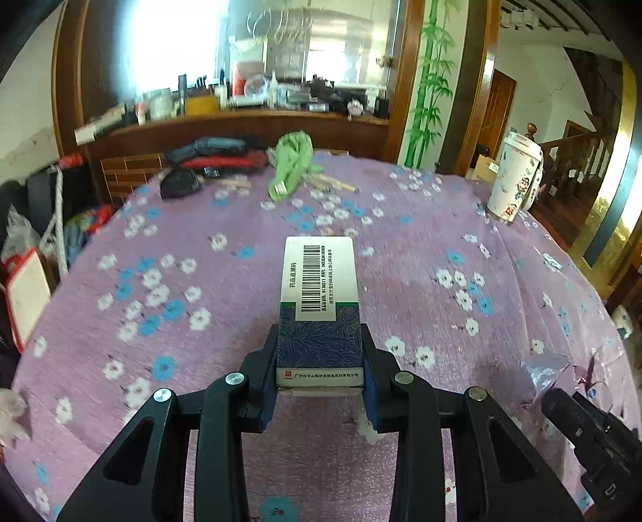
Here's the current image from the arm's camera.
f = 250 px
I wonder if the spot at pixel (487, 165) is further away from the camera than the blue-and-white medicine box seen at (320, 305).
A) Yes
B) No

A) Yes

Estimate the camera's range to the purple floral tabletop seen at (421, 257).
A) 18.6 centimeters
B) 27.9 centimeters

B) 27.9 centimeters

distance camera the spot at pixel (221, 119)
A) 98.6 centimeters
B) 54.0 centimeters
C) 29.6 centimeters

B) 54.0 centimeters

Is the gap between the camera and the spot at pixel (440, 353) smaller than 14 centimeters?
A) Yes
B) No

B) No

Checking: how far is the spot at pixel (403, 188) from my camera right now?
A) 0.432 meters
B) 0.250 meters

A) 0.432 meters

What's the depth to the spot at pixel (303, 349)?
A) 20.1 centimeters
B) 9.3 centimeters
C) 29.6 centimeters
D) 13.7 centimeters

B) 9.3 centimeters

